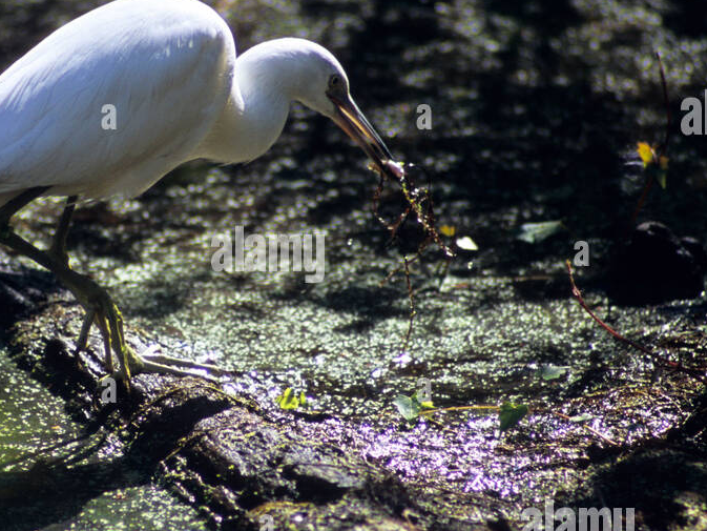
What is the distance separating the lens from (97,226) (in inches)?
204

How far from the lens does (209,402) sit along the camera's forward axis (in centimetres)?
376

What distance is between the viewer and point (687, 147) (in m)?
5.70

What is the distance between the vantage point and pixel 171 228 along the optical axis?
5.17 m

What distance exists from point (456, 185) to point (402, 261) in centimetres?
65

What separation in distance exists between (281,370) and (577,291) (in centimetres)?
110

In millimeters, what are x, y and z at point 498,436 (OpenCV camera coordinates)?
(456, 541, 3870)

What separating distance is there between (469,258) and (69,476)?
1990mm

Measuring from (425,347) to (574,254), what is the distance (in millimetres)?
886

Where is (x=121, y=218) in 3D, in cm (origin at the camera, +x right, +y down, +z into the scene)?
(-101, -21, 526)

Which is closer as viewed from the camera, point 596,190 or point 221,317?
point 221,317

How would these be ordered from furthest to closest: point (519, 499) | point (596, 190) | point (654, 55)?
point (654, 55)
point (596, 190)
point (519, 499)

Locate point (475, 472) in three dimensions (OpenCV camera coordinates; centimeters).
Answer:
(37, 62, 369)

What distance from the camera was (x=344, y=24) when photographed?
22.5 feet

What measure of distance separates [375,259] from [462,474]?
149 cm

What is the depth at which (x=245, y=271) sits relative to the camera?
4870mm

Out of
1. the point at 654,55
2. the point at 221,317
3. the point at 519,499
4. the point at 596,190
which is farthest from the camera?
the point at 654,55

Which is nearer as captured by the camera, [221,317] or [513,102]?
[221,317]

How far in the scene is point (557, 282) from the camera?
480 cm

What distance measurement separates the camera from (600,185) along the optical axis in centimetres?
545

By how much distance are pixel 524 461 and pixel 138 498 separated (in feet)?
3.86

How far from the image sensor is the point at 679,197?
530cm

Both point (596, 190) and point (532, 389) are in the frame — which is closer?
point (532, 389)
